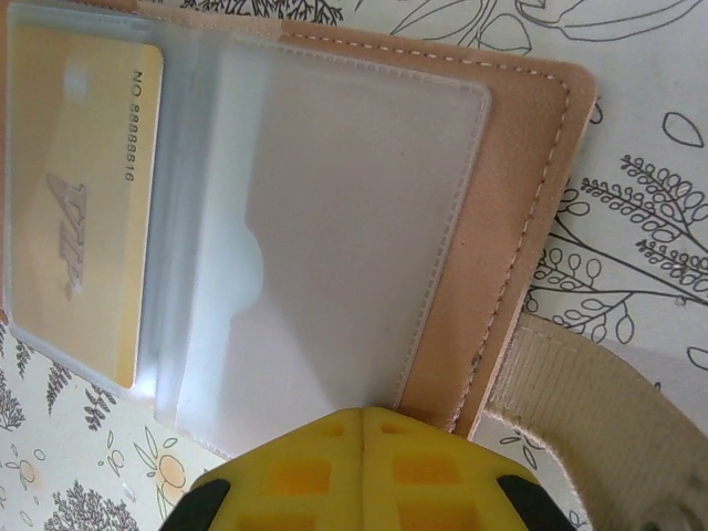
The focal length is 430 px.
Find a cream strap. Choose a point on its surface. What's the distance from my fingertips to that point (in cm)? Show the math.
Where the fingertips would meet: pixel (362, 429), depth ~ 9.3 cm
Cream strap: pixel (633, 456), depth ~ 7.1 cm
Forward = object depth - fingertip depth = 7.1 - 9.3 = -2.2 cm
Right of the fingertips ~ 4.5 cm
Down from the fingertips ~ -0.4 cm
Straight-line distance = sqrt(forward**2 + right**2 + down**2) = sqrt((-2.2)**2 + 4.5**2 + (-0.4)**2) = 5.0 cm
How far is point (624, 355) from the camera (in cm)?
7.4
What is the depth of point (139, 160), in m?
0.10
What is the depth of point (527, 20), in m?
0.07
